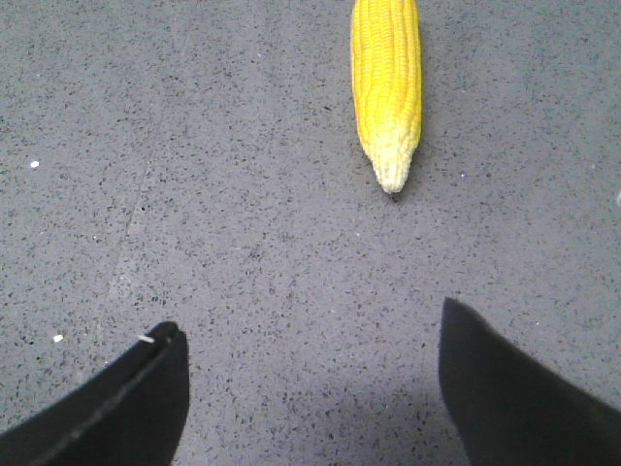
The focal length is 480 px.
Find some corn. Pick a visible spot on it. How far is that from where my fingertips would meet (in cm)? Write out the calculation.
Where the fingertips would meet: at (319, 352), depth ≈ 11.7 cm
Corn: at (387, 82), depth ≈ 31.6 cm
Ahead = object depth - fingertip depth = 31.6 - 11.7 = 19.9 cm
Right of the fingertips ≈ 5.0 cm
Down from the fingertips ≈ -12.4 cm
Straight-line distance = sqrt(ahead^2 + right^2 + down^2) = sqrt(19.9^2 + 5.0^2 + (-12.4)^2) = 24.0 cm
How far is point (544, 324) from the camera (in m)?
0.276
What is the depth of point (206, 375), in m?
0.262
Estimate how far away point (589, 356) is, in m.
0.266
